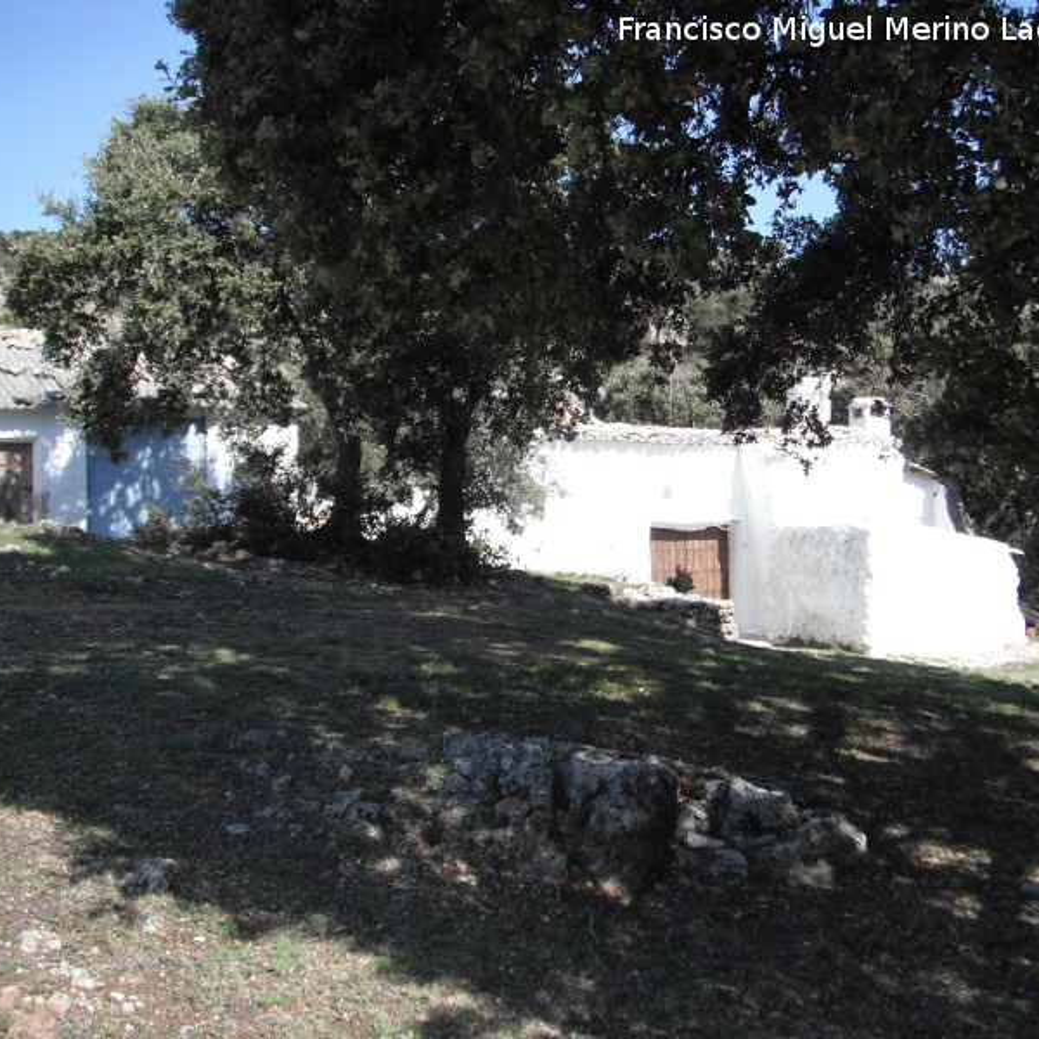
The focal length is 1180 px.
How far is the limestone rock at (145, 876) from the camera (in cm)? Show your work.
Edges: (121, 879), (176, 872)
True span ≈ 21.9 cm
Span in the image = √((176 − 121)² + (879 − 872)²) = 55 px
Distance from the camera = focal length × true span ÷ span in the image = 1180 × 21.9 ÷ 55 = 469.9 cm
